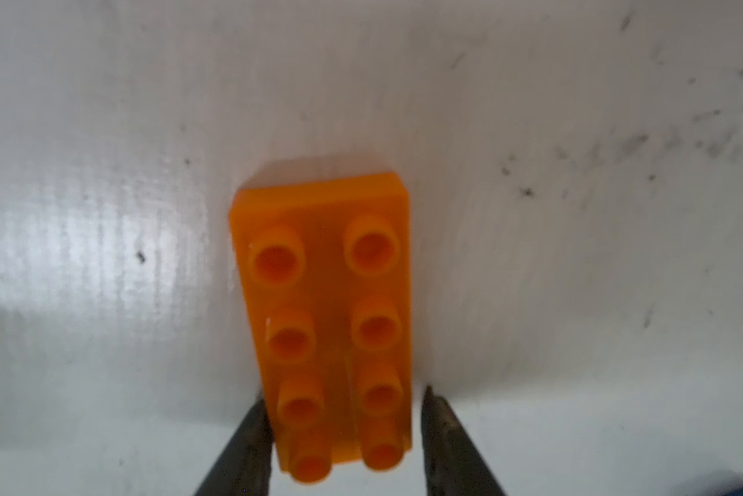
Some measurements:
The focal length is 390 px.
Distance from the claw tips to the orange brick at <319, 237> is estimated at 5.1 centimetres.
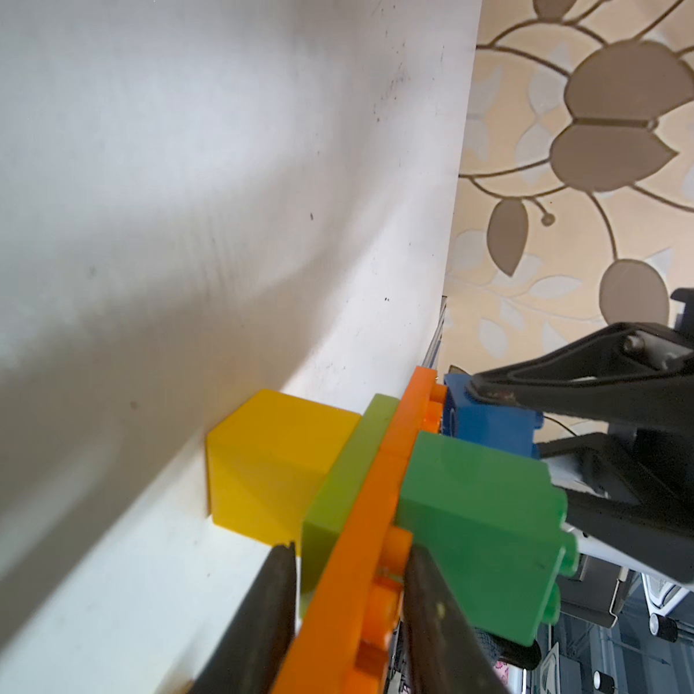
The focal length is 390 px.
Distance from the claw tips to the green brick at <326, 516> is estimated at 1.8 centimetres.
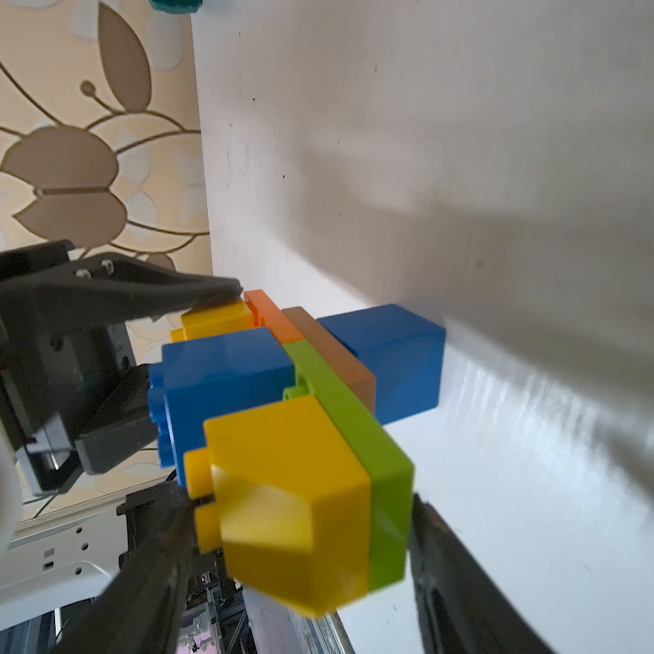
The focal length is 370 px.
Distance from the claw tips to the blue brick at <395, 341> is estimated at 6.6 centimetres.
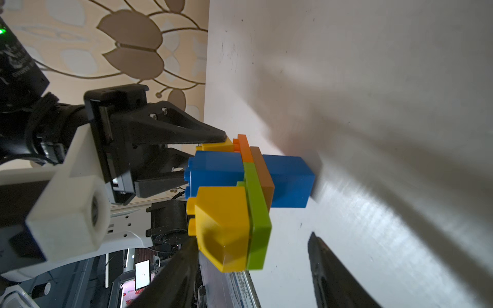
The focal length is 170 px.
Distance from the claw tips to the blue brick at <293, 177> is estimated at 6.1 centimetres.
